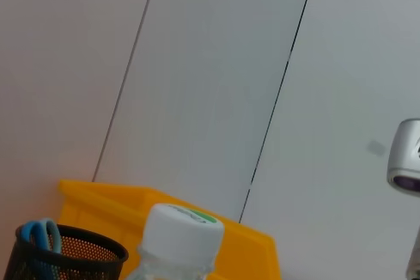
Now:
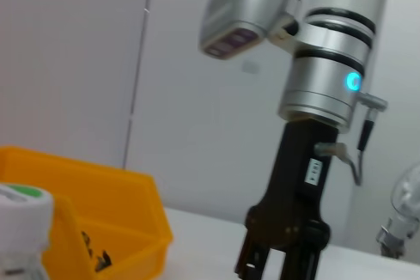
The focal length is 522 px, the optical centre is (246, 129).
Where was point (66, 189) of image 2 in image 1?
hidden
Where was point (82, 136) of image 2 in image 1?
[207, 192]
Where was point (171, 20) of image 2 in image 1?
[305, 95]
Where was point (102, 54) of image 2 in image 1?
[238, 119]
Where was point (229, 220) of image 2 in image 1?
out of view
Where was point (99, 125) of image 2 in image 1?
[224, 185]
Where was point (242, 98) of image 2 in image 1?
[365, 179]
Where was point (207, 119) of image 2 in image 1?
[326, 195]
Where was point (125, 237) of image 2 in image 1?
out of view
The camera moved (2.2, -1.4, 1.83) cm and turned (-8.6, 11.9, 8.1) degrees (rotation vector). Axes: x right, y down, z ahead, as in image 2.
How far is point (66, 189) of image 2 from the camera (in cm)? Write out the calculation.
Same point in image 1: hidden, so can't triangulate
Depth ≈ 57.7 cm
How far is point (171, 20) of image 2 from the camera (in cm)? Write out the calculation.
Same point in image 1: (305, 95)
Lens distortion: small
Without the rotation = (305, 95) rotated by (8.6, -11.9, -8.1) degrees = (185, 15)
Parallax in x = 185 - 171 = 14 px
Pixels from centre = 185 - 246 = -61 px
Depth = (focal length · move right - pixels from centre · move ahead) / parallax = (522 · 2.2 - (-61) · 1.83) / 14 = (1148.4 - (-111.63)) / 14 = 1260.03 / 14 = 90.0 cm
